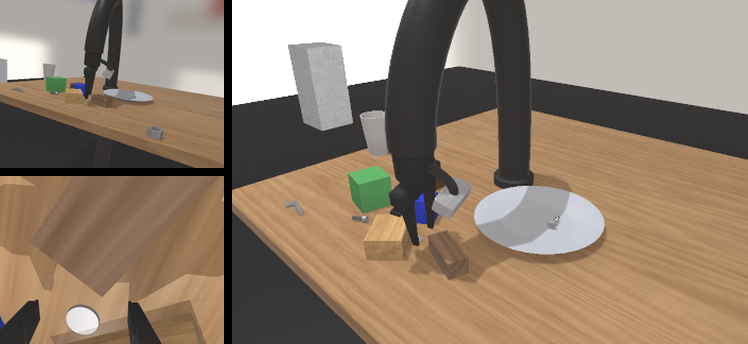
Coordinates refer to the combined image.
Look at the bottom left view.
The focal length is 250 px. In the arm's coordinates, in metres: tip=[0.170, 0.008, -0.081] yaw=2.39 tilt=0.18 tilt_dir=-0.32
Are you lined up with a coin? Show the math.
Coin: pixel (82, 319)
Spot straight below the gripper: (91, 292)
Gap right in the image ≈ -0.004 m
Gap up in the image ≈ -0.016 m
Image right, in the arm's axes = (cos(yaw), sin(yaw)) = (cos(2.39), sin(2.39)) = (-0.731, 0.683)
Image up, in the arm's axes = (-sin(yaw), cos(yaw)) = (-0.683, -0.731)
Move = gap right × image right + gap up × image up = -0.004 × (-0.731, 0.683) + (-0.016) × (-0.683, -0.731) = (0.014, 0.009) m
New position = tip + move = (0.170, 0.008) + (0.014, 0.009) = (0.184, 0.017) m
Length of the move = √(0.014² + 0.009²) = 0.017 m
Lined up (within 0.02 m)? 0.017 < 0.02, so yes
